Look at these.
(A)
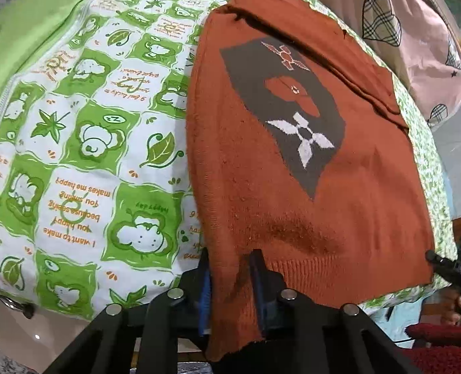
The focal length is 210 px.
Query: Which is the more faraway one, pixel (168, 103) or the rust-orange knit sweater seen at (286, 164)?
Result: The rust-orange knit sweater seen at (286, 164) lies farther out.
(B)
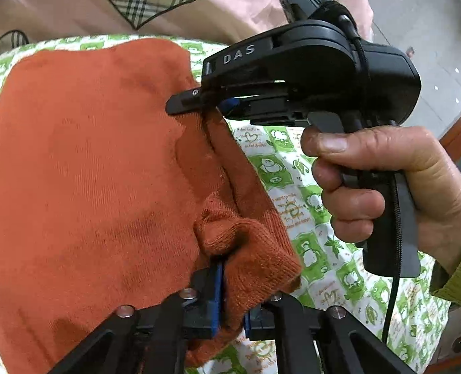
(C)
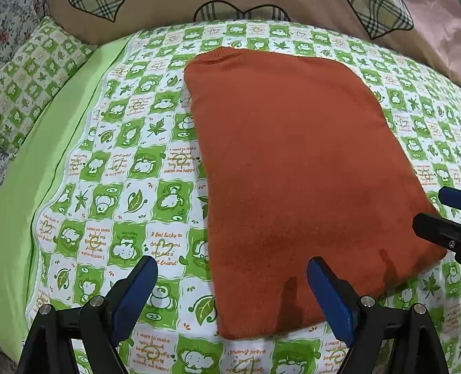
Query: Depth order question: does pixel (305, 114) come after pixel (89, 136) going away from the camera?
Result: no
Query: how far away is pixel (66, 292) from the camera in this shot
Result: Pixel (66, 292) sits about 14.8 cm away.
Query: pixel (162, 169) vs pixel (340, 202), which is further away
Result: Pixel (162, 169) is the farther one.
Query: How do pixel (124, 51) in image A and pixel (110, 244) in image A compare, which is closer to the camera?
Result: Pixel (110, 244) in image A is the nearer one.
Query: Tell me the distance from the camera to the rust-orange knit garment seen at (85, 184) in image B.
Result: 11.0 cm from the camera.
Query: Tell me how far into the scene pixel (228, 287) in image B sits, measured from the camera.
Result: About 8.5 cm.
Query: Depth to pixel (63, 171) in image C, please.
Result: It's about 22.9 cm away.
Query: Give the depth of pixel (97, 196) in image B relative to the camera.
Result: Approximately 11.1 cm.
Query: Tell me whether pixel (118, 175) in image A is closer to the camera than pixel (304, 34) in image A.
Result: yes
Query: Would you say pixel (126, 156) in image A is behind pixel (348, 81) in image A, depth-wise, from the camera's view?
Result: no
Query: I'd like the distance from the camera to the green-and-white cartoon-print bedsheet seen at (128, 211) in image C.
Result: Maybe 19.6 cm.
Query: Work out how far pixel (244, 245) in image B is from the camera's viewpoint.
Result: 9.4 cm, roughly.
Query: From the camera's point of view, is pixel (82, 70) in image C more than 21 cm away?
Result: yes
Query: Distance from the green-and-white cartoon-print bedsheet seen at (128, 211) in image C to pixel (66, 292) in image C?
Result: 12.0 cm
